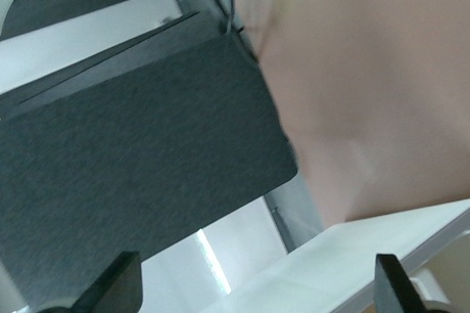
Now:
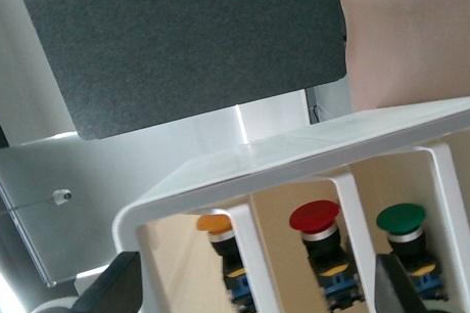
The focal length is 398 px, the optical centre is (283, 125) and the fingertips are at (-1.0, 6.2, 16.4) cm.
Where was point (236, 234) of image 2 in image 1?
out of view
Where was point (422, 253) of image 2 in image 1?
out of view
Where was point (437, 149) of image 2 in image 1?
[421, 276]
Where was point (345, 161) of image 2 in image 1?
out of view
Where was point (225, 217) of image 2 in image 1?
out of view
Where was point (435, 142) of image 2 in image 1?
[417, 270]
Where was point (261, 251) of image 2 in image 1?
out of view
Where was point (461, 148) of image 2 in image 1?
[439, 266]
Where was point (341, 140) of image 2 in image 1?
[337, 293]
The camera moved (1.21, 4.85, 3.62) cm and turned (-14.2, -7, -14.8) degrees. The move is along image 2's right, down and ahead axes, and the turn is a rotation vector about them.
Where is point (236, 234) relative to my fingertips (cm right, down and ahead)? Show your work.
Same point in image 1: out of view, so can't triangulate
Depth ≈ 23.0 cm
Right of the camera = (x - centre x) · depth / focal length = (236 - 283) · 23.0 / 398 = -2.7 cm
Down from the camera = (y - centre y) · depth / focal length = (234 - 125) · 23.0 / 398 = 6.3 cm
From the fingertips = (right, down, depth) - fingertips = (-2.7, 6.3, 23.0) - (-1.0, 6.2, 16.4) = (-1.7, 0.1, 6.6) cm
Between the fingers? no
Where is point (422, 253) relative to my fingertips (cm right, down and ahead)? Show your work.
Same point in image 1: out of view, so can't triangulate
Depth ≈ 30.5 cm
Right of the camera ≈ 10.8 cm
Down from the camera ≈ 9.9 cm
From the fingertips = (right, down, depth) - fingertips = (10.8, 9.9, 30.5) - (-1.0, 6.2, 16.4) = (11.8, 3.7, 14.1) cm
Between the fingers? no
